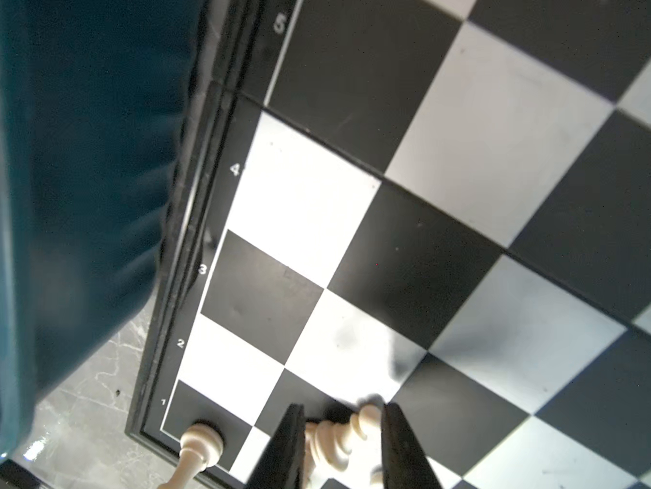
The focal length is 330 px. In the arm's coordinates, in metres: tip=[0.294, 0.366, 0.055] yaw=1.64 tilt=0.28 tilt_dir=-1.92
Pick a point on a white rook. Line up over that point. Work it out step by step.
White rook: at (194, 455)
Going straight down, the gripper lands at: (350, 377)
Offset right in the picture ≈ -0.061 m
Offset up in the picture ≈ -0.044 m
Picture right, in the arm's axes = (cos(yaw), sin(yaw)) = (cos(1.64), sin(1.64)) = (-0.069, 0.998)
Picture up, in the arm's axes = (-sin(yaw), cos(yaw)) = (-0.998, -0.069)
Move = offset right · picture right + offset up · picture up = -0.061 · (-0.069, 0.998) + (-0.044) · (-0.998, -0.069) = (0.048, -0.058) m
Target = tip + move = (0.294, 0.366) + (0.048, -0.058) = (0.342, 0.308) m
Distance to move = √(0.048² + (-0.058)²) = 0.075 m
Lined up already (within 0.02 m)? 0.075 ≥ 0.02, so no
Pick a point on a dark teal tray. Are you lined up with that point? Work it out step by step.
Dark teal tray: at (38, 204)
Going straight down, the gripper lands at: (350, 377)
Offset right in the picture ≈ -0.054 m
Offset up in the picture ≈ 0.063 m
Picture right, in the arm's axes = (cos(yaw), sin(yaw)) = (cos(1.64), sin(1.64)) = (-0.069, 0.998)
Picture up, in the arm's axes = (-sin(yaw), cos(yaw)) = (-0.998, -0.069)
Move = offset right · picture right + offset up · picture up = -0.054 · (-0.069, 0.998) + 0.063 · (-0.998, -0.069) = (-0.059, -0.058) m
Target = tip + move = (0.294, 0.366) + (-0.059, -0.058) = (0.235, 0.308) m
Distance to move = √((-0.059)² + (-0.058)²) = 0.083 m
Lined up (within 0.02 m)? 0.083 ≥ 0.02, so no
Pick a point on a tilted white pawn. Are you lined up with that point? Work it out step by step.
Tilted white pawn: at (340, 437)
Going straight down, the gripper lands at: (350, 377)
Offset right in the picture ≈ -0.002 m
Offset up in the picture ≈ -0.022 m
Picture right, in the arm's axes = (cos(yaw), sin(yaw)) = (cos(1.64), sin(1.64)) = (-0.069, 0.998)
Picture up, in the arm's axes = (-sin(yaw), cos(yaw)) = (-0.998, -0.069)
Move = offset right · picture right + offset up · picture up = -0.002 · (-0.069, 0.998) + (-0.022) · (-0.998, -0.069) = (0.022, 0.000) m
Target = tip + move = (0.294, 0.366) + (0.022, 0.000) = (0.316, 0.366) m
Distance to move = √(0.022² + 0.000²) = 0.022 m
Lined up (within 0.02 m)? 0.022 ≥ 0.02, so no
